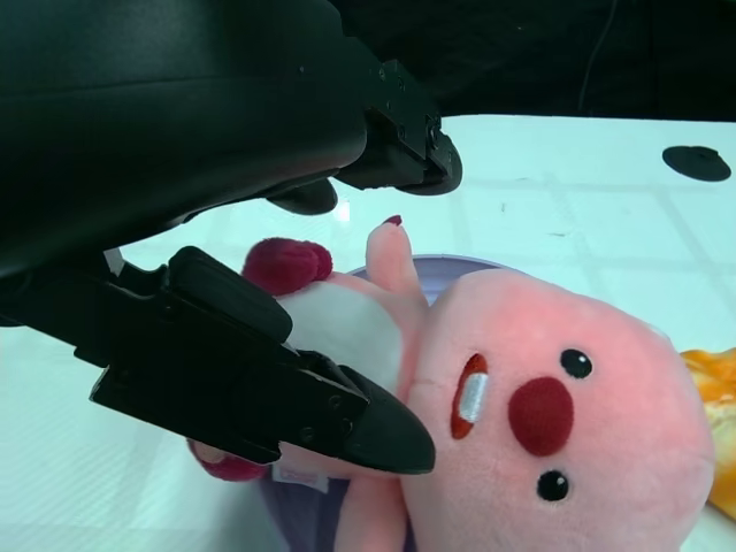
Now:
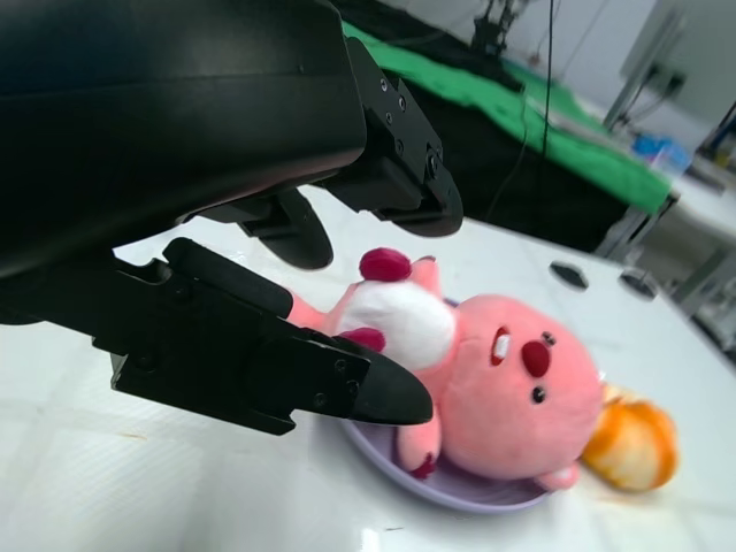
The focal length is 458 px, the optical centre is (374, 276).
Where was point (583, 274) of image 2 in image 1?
[719, 158]
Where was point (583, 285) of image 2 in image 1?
[719, 177]
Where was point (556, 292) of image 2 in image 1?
[670, 199]
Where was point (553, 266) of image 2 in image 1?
[669, 155]
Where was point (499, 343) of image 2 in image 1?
[468, 391]
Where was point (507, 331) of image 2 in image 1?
[485, 364]
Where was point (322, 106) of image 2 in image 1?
on the gripper
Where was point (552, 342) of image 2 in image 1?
[582, 371]
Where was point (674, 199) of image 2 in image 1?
out of view
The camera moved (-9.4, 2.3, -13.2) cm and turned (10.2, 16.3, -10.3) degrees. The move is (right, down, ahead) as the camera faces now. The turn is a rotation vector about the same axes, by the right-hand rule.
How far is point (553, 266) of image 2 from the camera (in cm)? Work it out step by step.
Same point in image 1: (669, 155)
Lens distortion: small
With the camera's turn undone = (669, 155) rotated by (-10.2, -16.3, 10.3) degrees = (513, 285)
Disparity in x = 513 - 553 = -40 px
Pixels from centre = 513 - 374 = 139 px
Depth = (focal length × move right - pixels from centre × move ahead) / disparity = (458 × (-9.4) - 139 × (-13.2)) / (-40) = (-4305.2 - (-1834.8)) / (-40) = -2470.4 / (-40) = 61.8 cm
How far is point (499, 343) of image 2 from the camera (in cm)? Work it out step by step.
Same point in image 1: (468, 391)
Lens distortion: small
With the camera's turn undone = (468, 391) rotated by (-10.2, -16.3, 10.3) degrees = (308, 485)
Disparity in x = 308 - 499 = -191 px
Pixels from centre = 308 - 374 = -66 px
Depth = (focal length × move right - pixels from centre × move ahead) / disparity = (458 × (-9.4) - (-66) × (-13.2)) / (-191) = (-4305.2 - 871.2) / (-191) = -5176.4 / (-191) = 27.1 cm
